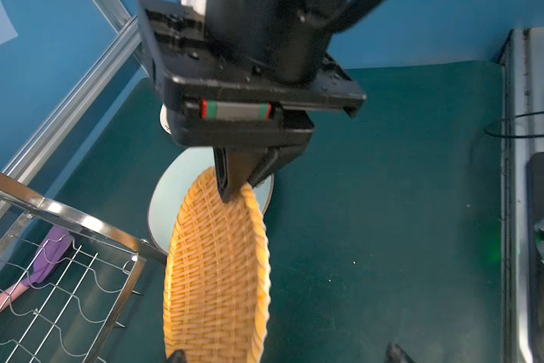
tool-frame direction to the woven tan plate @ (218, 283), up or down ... down
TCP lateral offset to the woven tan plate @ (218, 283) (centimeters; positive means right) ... -5.0
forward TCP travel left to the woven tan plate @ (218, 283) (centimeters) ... 9.8
